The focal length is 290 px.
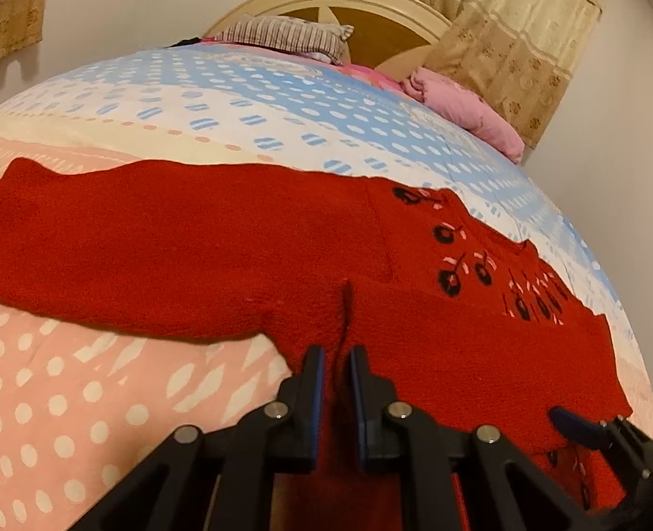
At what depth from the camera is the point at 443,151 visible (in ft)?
1.59

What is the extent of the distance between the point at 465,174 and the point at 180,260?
1.486ft

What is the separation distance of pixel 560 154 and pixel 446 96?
1118mm

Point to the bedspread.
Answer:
(79, 407)

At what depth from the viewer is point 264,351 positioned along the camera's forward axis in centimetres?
11.2

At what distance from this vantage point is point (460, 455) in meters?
0.06

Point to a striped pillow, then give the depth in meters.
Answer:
(288,35), 0.999 meters

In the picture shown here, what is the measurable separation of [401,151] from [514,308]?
10.51 inches

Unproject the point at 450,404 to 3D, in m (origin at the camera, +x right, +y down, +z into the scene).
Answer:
(0.056, 0.062, 0.113)

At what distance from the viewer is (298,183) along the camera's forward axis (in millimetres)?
191

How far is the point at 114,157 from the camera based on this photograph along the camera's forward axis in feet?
0.56

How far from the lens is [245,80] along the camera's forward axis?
1.402 feet

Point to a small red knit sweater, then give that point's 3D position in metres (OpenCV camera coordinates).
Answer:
(207, 246), at (-0.056, -0.009, 0.129)

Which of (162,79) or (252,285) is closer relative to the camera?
(252,285)

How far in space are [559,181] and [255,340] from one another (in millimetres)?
2147

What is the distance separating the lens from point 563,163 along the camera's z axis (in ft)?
4.44

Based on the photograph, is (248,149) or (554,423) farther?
(248,149)

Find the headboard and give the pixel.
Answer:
[387, 13]

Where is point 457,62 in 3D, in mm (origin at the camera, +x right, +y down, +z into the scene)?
(668, -1059, 1125)

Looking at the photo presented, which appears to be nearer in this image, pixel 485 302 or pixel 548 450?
pixel 548 450

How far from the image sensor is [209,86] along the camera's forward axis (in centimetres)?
34.7
